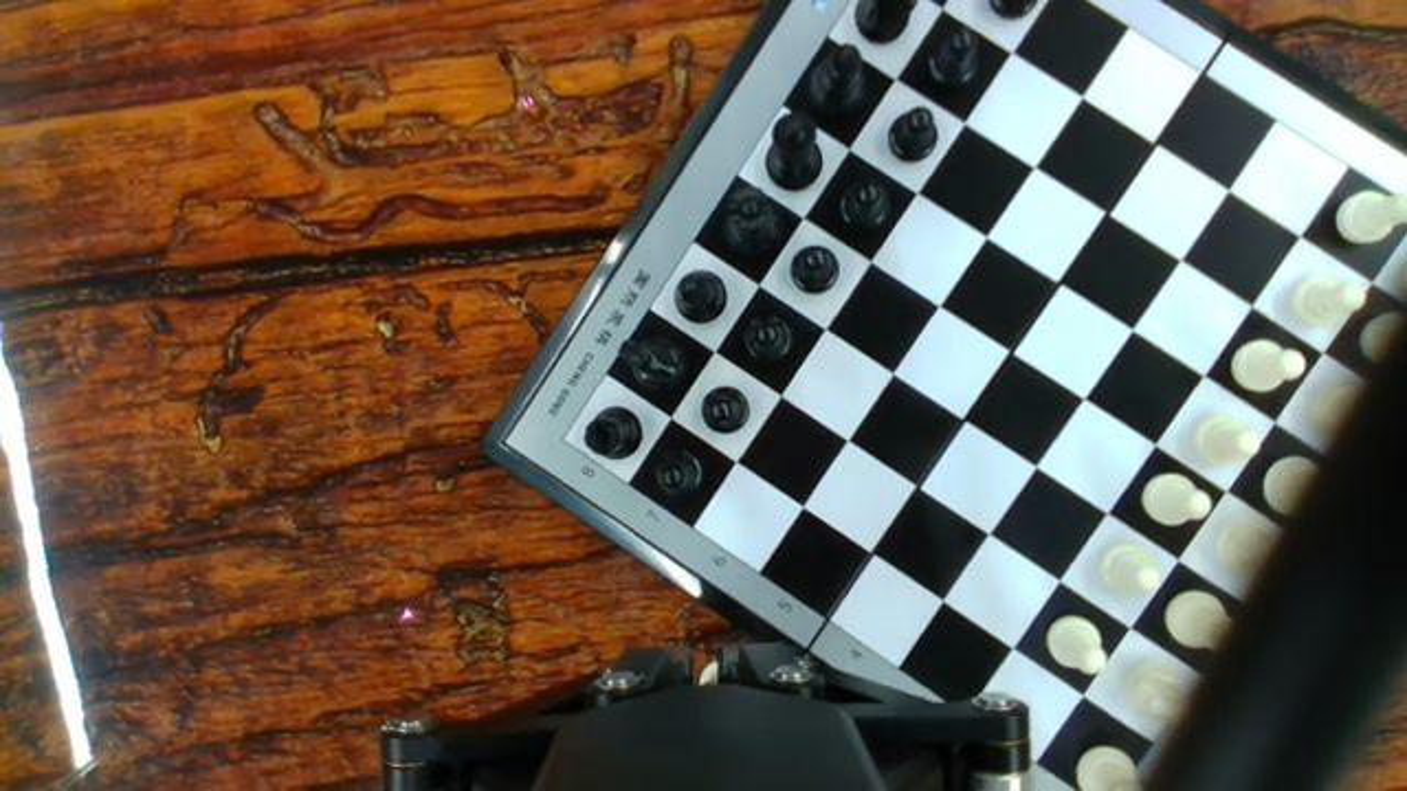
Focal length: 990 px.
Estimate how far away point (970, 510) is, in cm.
27.6
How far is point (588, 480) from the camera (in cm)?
28.4
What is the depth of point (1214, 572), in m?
0.27
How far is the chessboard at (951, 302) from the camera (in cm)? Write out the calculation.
True span ≈ 19.4 cm
Opposite edges: (682, 141), (1293, 507)
Span in the image = √((1293 − 682)² + (507 − 141)²) = 712 px
Depth = focal length × true span / span in the image = 990 × 19.4 / 712 = 27.0 cm
